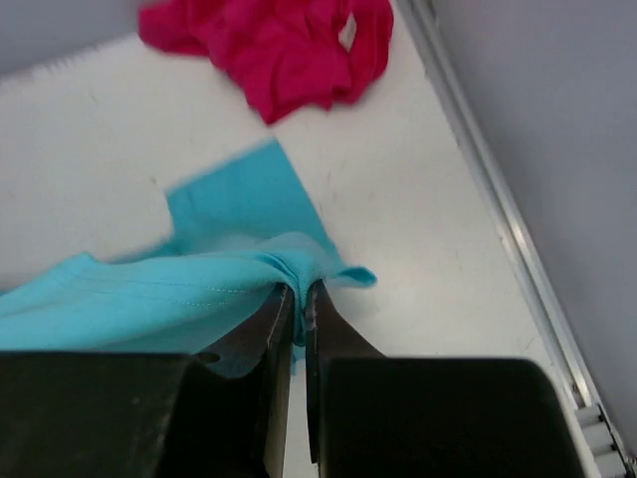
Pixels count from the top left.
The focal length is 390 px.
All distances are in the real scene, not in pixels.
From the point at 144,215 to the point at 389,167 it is 12 inches.
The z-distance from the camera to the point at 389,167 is 19 inches.
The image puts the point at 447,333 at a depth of 17 inches.
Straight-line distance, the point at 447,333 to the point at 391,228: 5 inches.
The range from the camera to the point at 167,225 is 19 inches.
